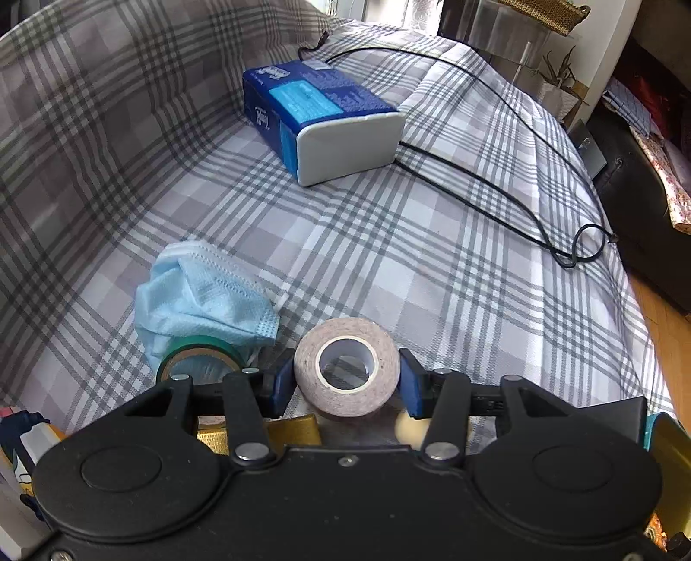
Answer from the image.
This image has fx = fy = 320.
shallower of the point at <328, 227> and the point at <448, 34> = the point at <328, 227>
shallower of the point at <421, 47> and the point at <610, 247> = the point at <610, 247>
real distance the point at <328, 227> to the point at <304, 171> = 0.051 meters
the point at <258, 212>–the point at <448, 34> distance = 0.773 meters
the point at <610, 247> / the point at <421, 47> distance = 0.440 meters
